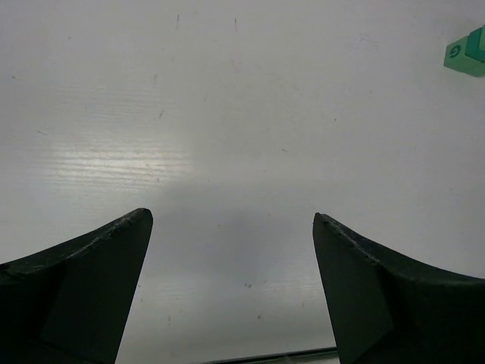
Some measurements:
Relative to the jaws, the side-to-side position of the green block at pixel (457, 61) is 28.4 centimeters right.
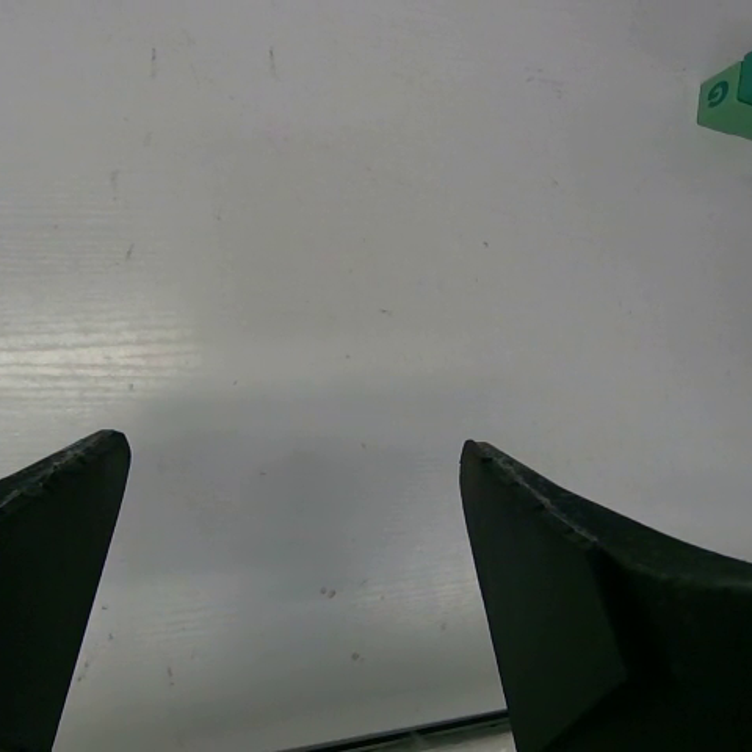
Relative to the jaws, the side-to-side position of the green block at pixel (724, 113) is 26.9 centimeters right.
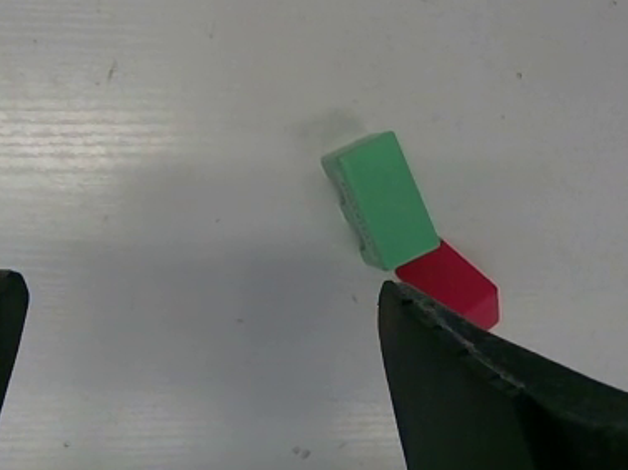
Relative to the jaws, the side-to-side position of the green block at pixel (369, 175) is 7.1 centimeters right.
